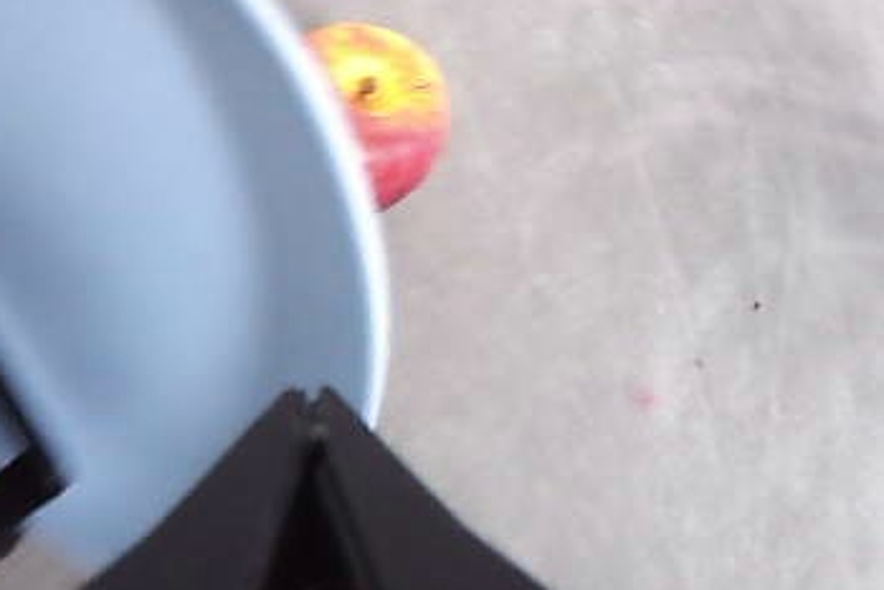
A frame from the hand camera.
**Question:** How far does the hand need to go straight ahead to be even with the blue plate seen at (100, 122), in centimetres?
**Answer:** 19

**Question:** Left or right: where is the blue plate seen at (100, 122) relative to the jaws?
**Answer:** left

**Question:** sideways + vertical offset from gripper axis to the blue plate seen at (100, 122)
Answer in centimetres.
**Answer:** left 6, then down 2

